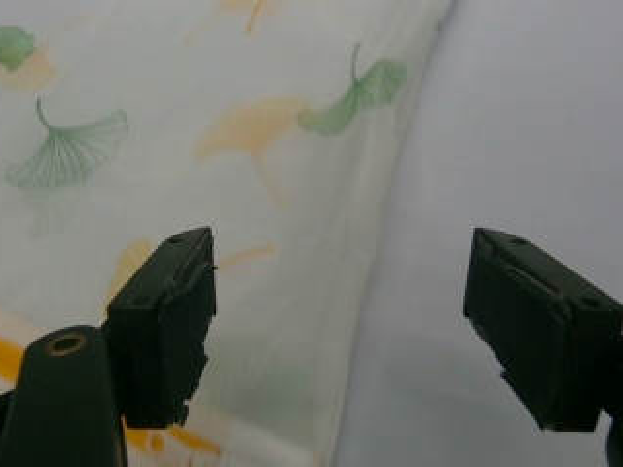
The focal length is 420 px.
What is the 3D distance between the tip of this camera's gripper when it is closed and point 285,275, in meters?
0.04

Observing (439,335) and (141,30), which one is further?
(141,30)

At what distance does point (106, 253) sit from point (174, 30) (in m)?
0.14

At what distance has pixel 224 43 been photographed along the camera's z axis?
0.22m

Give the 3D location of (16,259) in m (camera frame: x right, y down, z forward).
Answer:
(-0.117, 0.010, 0.165)

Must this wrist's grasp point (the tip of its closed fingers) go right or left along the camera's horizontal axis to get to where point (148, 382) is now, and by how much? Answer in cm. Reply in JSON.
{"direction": "left", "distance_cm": 3.4}

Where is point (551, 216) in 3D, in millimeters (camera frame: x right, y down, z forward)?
(89, -6, 157)

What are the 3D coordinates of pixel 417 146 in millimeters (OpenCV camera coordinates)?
(44, -36, 178)

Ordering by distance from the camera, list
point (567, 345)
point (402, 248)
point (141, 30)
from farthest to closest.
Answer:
point (141, 30) → point (402, 248) → point (567, 345)

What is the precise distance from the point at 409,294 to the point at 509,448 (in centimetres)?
5.3

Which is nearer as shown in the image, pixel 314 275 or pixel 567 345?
pixel 567 345

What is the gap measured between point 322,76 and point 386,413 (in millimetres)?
147

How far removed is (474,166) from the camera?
17.0cm

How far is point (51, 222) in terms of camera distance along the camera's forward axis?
172 mm

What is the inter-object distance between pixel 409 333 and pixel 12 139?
0.20 m

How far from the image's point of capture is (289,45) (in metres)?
0.21

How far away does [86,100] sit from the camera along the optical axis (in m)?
0.21

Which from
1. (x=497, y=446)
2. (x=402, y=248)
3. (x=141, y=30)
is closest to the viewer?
(x=497, y=446)

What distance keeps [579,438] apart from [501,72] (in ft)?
0.49

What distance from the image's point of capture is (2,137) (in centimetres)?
19.9

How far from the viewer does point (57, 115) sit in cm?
20.2

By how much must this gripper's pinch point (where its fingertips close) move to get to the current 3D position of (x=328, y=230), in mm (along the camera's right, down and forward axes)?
(-1, -7, 46)

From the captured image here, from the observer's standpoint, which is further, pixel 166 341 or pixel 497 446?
pixel 497 446

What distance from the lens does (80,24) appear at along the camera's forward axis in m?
0.24

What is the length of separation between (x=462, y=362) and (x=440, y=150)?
0.09 metres

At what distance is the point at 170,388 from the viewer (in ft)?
0.23

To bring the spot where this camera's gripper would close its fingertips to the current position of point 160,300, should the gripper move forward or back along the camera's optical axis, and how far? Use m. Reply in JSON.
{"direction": "back", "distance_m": 0.041}
